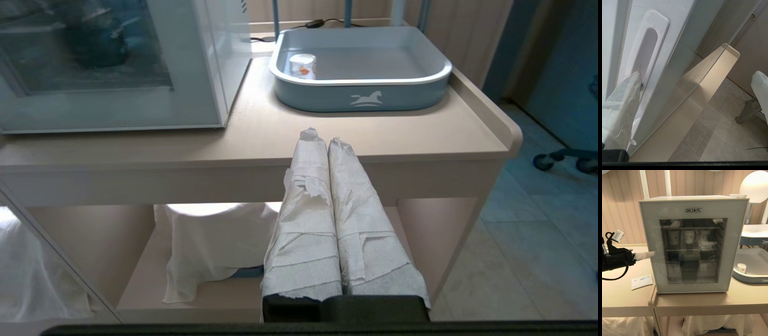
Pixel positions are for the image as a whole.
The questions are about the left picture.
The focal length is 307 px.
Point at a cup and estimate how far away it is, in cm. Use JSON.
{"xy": [303, 65], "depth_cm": 57.5}
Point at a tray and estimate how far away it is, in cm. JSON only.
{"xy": [364, 96], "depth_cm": 53.4}
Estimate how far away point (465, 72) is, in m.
1.07
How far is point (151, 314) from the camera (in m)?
0.80
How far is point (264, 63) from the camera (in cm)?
73.2
